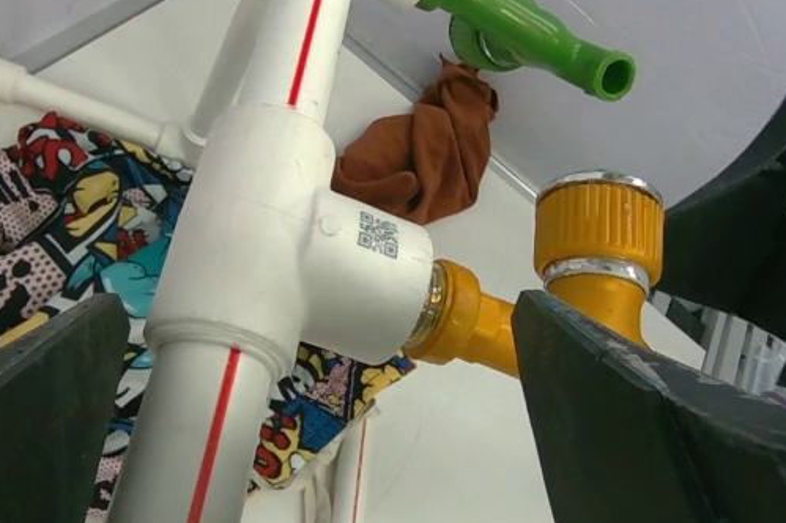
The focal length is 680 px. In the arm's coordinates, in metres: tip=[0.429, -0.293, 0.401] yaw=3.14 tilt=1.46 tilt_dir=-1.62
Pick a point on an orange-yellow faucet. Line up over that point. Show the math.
Orange-yellow faucet: pixel (597, 208)
Where the gripper would land: (316, 304)
Offset right in the picture ≈ 0.092 m
Offset up in the picture ≈ 0.047 m
Picture right, in the arm's axes = (cos(yaw), sin(yaw)) = (cos(3.14), sin(3.14)) = (-1.000, 0.002)
Picture up, in the arm's axes = (-sin(yaw), cos(yaw)) = (-0.002, -1.000)
Move = offset right × picture right + offset up × picture up = 0.092 × (-1.000, 0.002) + 0.047 × (-0.002, -1.000) = (-0.092, -0.047) m
New position = tip + move = (0.429, -0.293) + (-0.092, -0.047) = (0.337, -0.340) m
Distance to move = √((-0.092)² + (-0.047)²) = 0.103 m
Lined up already (within 0.02 m)? 0.103 ≥ 0.02, so no
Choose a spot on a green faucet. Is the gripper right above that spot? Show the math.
Green faucet: pixel (509, 35)
Where the gripper would land: (316, 304)
Offset right in the picture ≈ 0.089 m
Offset up in the picture ≈ 0.139 m
Picture right, in the arm's axes = (cos(yaw), sin(yaw)) = (cos(3.14), sin(3.14)) = (-1.000, 0.002)
Picture up, in the arm's axes = (-sin(yaw), cos(yaw)) = (-0.002, -1.000)
Move = offset right × picture right + offset up × picture up = 0.089 × (-1.000, 0.002) + 0.139 × (-0.002, -1.000) = (-0.089, -0.139) m
New position = tip + move = (0.429, -0.293) + (-0.089, -0.139) = (0.340, -0.432) m
Distance to move = √((-0.089)² + (-0.139)²) = 0.165 m
Lined up (within 0.02 m)? 0.165 ≥ 0.02, so no
